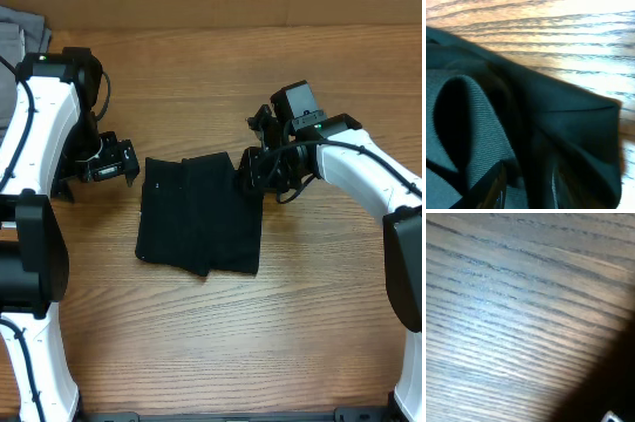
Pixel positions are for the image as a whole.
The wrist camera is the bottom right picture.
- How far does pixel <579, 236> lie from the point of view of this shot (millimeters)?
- Roughly 148 millimeters from the viewpoint.
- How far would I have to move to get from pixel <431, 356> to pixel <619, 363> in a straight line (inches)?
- Around 3.5 inches, point to point.
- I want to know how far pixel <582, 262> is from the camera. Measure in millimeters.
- The depth is 155 millimeters.
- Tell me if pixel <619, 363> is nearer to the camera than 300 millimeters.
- Yes
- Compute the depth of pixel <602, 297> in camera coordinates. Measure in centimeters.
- Looks like 16.6 centimeters.
